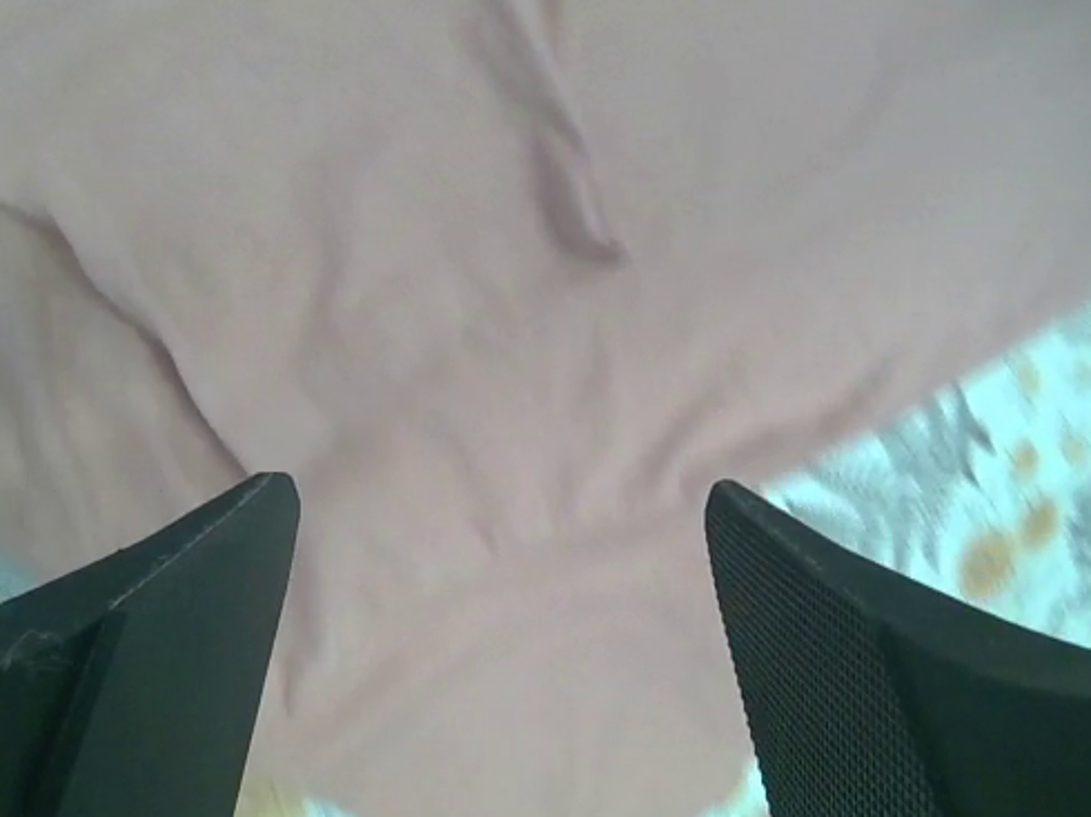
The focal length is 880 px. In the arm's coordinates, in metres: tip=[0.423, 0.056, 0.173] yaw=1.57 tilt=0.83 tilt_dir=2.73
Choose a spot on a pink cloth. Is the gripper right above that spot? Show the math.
Pink cloth: at (515, 199)
Going straight down, the gripper lands at: (317, 389)
Error right in the picture ≈ 0.072 m
Error up in the picture ≈ 0.063 m
Picture right, in the arm's axes = (cos(yaw), sin(yaw)) = (cos(1.57), sin(1.57)) = (0.001, 1.000)
Picture up, in the arm's axes = (-sin(yaw), cos(yaw)) = (-1.000, 0.001)
Move = error right × picture right + error up × picture up = 0.072 × (0.001, 1.000) + 0.063 × (-1.000, 0.001) = (-0.063, 0.072) m
Target = tip + move = (0.423, 0.056) + (-0.063, 0.072) = (0.360, 0.128) m
Length of the move = √((-0.063)² + 0.072²) = 0.096 m
Lined up (within 0.02 m)? 0.096 ≥ 0.02, so no
